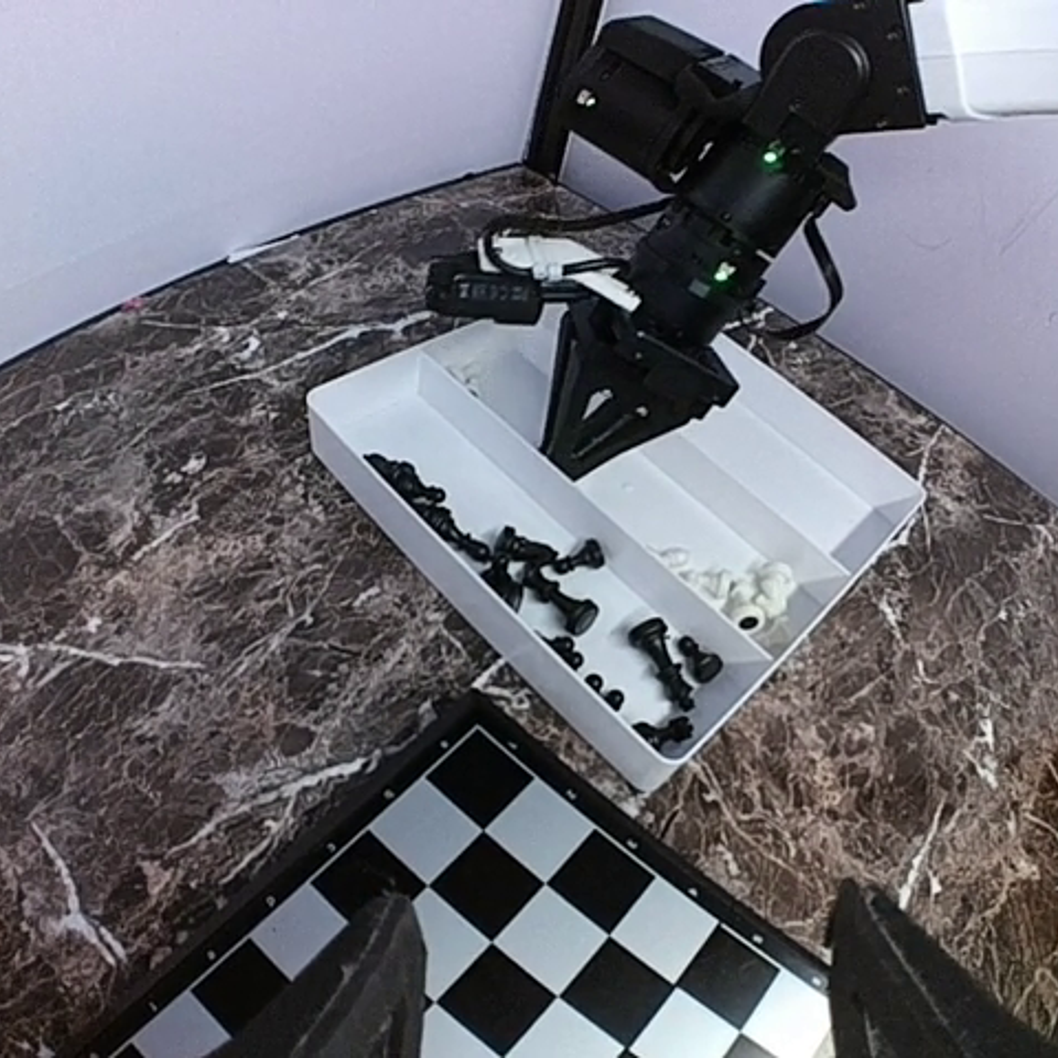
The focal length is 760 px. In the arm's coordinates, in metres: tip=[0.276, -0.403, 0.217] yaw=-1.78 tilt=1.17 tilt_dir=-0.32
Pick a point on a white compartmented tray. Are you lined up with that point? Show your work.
White compartmented tray: pixel (768, 479)
Where the gripper would land if it went straight down: (493, 1027)
Offset right in the picture ≈ 0.144 m
Offset up in the picture ≈ 0.313 m
Picture right, in the arm's axes = (cos(yaw), sin(yaw)) = (cos(-1.78), sin(-1.78)) = (-0.208, -0.978)
Picture up, in the arm's axes = (-sin(yaw), cos(yaw)) = (0.978, -0.208)
Move = offset right × picture right + offset up × picture up = 0.144 × (-0.208, -0.978) + 0.313 × (0.978, -0.208) = (0.276, -0.206) m
Target = tip + move = (0.276, -0.403) + (0.276, -0.206) = (0.552, -0.609) m
Length of the move = √(0.276² + (-0.206)²) = 0.344 m
Lined up (within 0.02 m)? 0.344 ≥ 0.02, so no
